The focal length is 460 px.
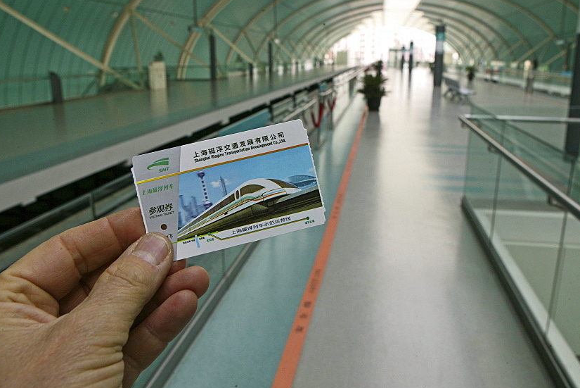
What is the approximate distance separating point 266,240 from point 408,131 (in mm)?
8443

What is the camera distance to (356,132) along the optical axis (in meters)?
12.5

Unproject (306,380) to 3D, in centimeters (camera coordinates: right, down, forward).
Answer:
(11, 124, 305)

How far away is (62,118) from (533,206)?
339 inches

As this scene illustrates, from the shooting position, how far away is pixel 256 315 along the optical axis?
379 centimetres

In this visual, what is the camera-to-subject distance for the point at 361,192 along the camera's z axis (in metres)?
7.12

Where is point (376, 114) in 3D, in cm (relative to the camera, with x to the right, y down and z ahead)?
(310, -285, 1630)

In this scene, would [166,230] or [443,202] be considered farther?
[443,202]

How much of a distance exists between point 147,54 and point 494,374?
86.8ft

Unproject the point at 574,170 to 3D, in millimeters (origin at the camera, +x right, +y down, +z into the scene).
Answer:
(2740, -224, 4394)

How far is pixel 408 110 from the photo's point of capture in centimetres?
1730

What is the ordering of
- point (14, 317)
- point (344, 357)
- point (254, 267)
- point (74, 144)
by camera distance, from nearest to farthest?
point (14, 317) → point (344, 357) → point (254, 267) → point (74, 144)

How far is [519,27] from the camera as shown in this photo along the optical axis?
140 ft

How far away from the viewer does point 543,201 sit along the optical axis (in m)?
3.86

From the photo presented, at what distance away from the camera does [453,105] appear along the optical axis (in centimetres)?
1942

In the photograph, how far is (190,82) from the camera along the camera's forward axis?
22487 mm

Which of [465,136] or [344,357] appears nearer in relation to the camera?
[344,357]

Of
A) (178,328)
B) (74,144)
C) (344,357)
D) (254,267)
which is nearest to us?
(178,328)

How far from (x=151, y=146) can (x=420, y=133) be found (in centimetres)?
757

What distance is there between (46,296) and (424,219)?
533 centimetres

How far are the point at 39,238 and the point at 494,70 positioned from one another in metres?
39.2

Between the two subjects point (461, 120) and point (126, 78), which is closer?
point (461, 120)

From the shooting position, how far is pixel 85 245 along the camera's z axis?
126 centimetres
